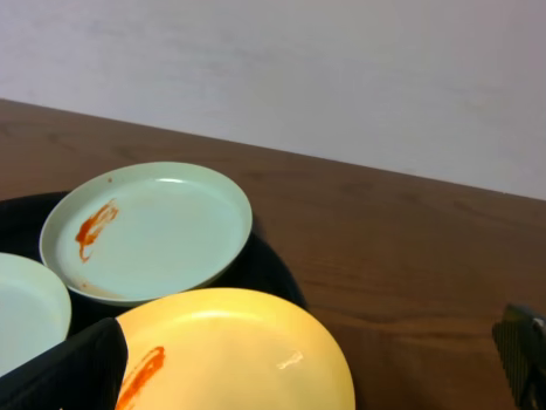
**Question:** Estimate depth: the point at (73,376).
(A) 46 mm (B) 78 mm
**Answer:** B

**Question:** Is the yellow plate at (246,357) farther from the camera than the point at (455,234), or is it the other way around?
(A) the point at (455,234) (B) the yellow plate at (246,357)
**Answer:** A

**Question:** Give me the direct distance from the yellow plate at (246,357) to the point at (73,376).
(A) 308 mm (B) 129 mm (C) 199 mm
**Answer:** C

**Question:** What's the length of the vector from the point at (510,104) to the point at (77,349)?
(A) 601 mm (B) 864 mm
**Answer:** A

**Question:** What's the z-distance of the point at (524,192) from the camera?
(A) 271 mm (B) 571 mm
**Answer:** B

